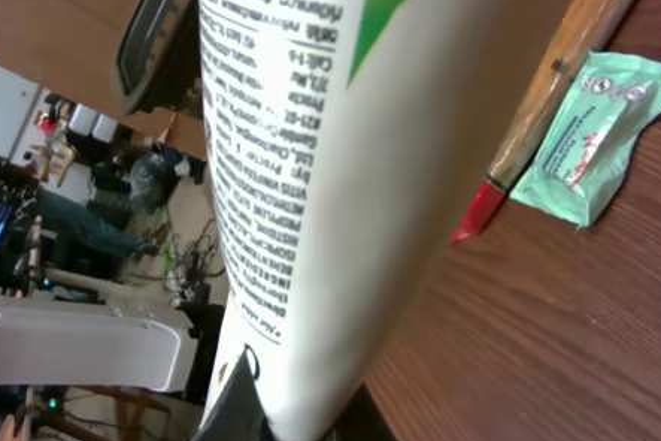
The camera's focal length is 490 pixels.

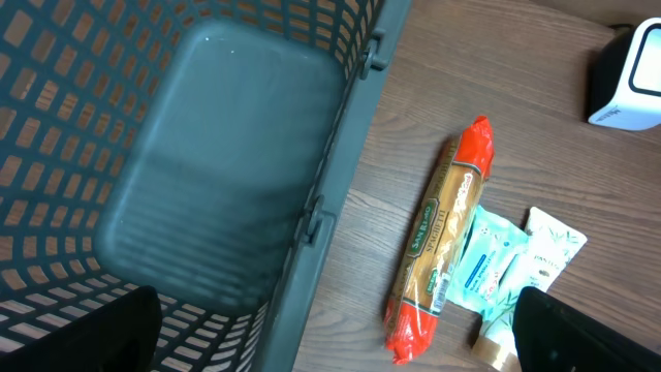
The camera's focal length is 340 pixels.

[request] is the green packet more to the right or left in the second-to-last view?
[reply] right
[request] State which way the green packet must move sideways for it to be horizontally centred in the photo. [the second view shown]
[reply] left
